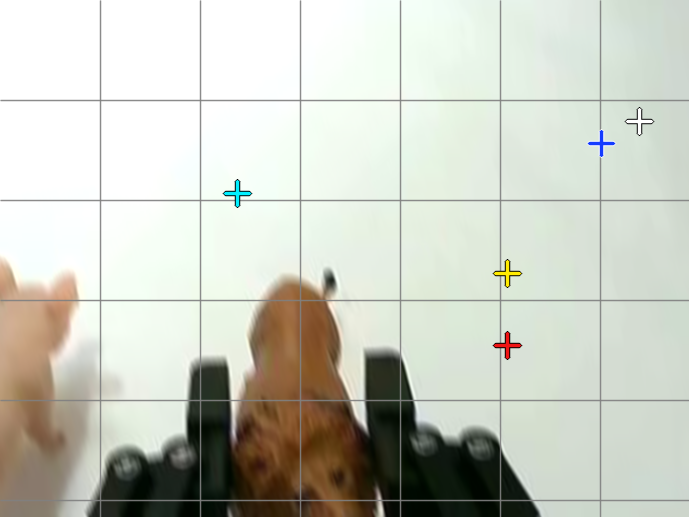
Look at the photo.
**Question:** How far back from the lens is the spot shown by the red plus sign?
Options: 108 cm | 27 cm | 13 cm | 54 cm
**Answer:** 27 cm

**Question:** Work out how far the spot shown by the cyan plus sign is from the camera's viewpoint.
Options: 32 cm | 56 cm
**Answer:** 32 cm

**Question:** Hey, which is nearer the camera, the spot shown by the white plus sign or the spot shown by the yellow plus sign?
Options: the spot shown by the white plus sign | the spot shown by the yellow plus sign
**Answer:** the spot shown by the yellow plus sign

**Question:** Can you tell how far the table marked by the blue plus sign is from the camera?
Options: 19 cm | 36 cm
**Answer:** 36 cm

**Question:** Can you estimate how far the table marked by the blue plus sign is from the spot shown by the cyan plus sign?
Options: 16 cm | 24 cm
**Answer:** 16 cm

